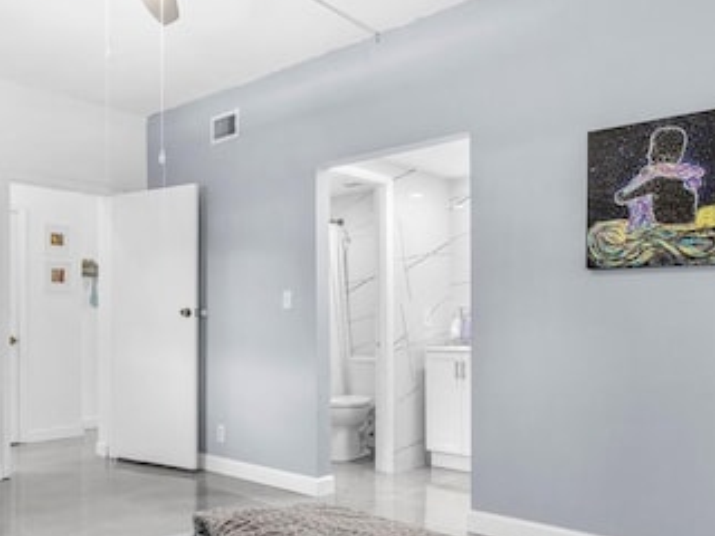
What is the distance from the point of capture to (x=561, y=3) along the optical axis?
3.51m

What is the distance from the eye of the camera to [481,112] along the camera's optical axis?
3.76m

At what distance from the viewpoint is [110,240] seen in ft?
17.9

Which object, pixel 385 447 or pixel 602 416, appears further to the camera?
pixel 385 447

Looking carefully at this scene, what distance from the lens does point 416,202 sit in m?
5.53

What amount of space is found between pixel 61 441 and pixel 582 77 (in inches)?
211

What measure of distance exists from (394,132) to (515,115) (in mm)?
752

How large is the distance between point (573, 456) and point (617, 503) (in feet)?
0.89

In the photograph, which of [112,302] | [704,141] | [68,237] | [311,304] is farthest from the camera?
[68,237]

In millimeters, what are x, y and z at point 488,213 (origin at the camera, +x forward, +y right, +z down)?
(3689, 644, -262)

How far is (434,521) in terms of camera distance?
3.78m

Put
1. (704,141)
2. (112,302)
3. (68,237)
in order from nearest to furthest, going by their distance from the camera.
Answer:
1. (704,141)
2. (112,302)
3. (68,237)

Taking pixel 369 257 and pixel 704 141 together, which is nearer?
pixel 704 141

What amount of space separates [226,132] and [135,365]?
185 cm

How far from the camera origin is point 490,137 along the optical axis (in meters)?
3.72

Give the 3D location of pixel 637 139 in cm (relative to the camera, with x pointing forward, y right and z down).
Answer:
(320, 118, -53)

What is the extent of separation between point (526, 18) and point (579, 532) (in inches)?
95.6

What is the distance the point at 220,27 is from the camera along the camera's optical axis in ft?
13.5

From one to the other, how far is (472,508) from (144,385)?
2710 mm

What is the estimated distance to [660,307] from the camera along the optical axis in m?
3.12

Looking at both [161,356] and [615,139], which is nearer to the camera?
[615,139]

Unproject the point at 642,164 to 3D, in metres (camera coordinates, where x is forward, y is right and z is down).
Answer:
(3.18, 1.19, -0.43)

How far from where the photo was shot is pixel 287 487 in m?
4.51
